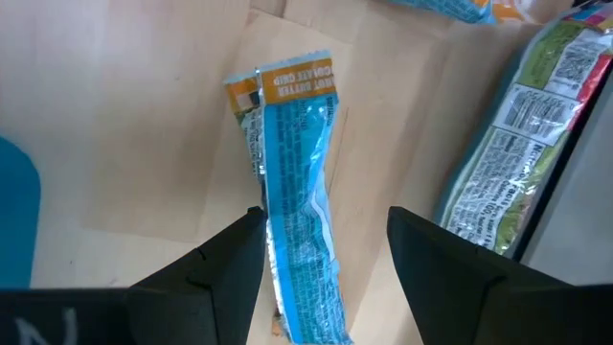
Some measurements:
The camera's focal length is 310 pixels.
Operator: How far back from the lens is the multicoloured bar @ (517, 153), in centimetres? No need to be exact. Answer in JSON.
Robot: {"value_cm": 14}
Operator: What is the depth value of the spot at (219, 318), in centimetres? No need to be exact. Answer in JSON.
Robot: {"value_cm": 6}
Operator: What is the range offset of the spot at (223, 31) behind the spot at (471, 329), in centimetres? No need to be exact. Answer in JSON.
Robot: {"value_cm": 5}
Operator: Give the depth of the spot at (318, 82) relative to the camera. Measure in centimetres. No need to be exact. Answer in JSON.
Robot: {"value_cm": 11}
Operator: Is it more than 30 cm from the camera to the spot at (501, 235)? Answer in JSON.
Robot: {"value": false}
